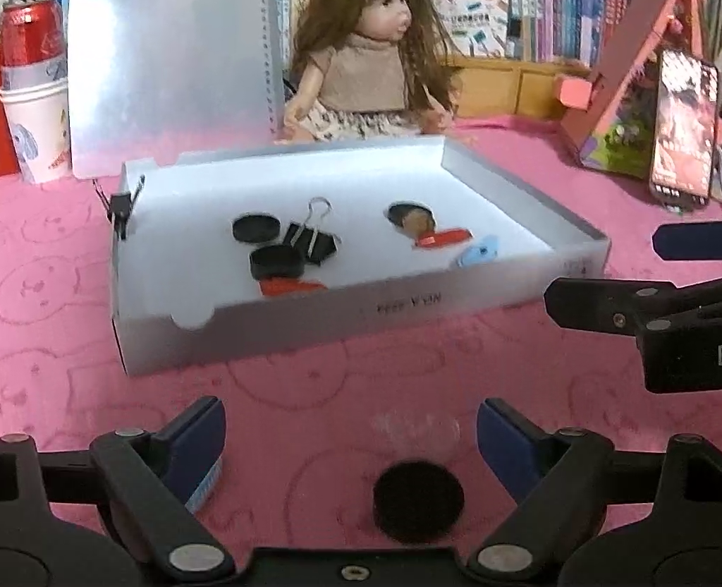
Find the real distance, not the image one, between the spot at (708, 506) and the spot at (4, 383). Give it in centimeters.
28.1
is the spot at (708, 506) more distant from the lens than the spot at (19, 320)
no
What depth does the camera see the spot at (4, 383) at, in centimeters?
22.0
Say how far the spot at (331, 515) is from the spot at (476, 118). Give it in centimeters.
59.5
